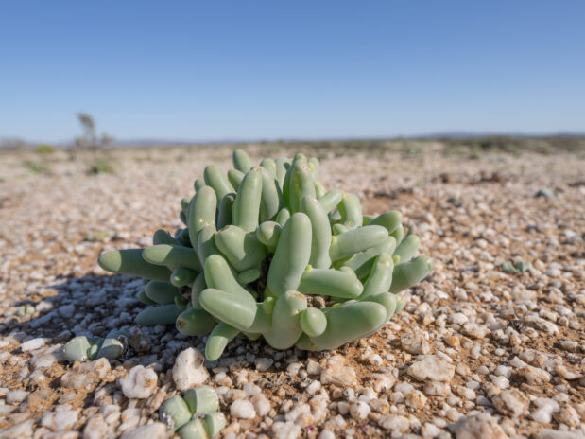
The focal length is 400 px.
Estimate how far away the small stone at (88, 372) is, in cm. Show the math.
Edges: (60, 379), (110, 370)
Actual span ≈ 2.5 cm
Apparent span = √((110 − 60)² + (379 − 370)²) = 51 px
Distance = focal length × actual span ÷ apparent span = 400 × 2.5 ÷ 51 = 19.6 cm
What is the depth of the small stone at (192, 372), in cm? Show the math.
Edges: (182, 350), (194, 387)
Actual span ≈ 1.9 cm
Apparent span = √((194 − 182)² + (387 − 350)²) = 39 px
Distance = focal length × actual span ÷ apparent span = 400 × 1.9 ÷ 39 = 19.5 cm
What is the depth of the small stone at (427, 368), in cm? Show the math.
Edges: (407, 368), (454, 369)
Actual span ≈ 2.4 cm
Apparent span = √((454 − 407)² + (369 − 368)²) = 47 px
Distance = focal length × actual span ÷ apparent span = 400 × 2.4 ÷ 47 = 20.4 cm
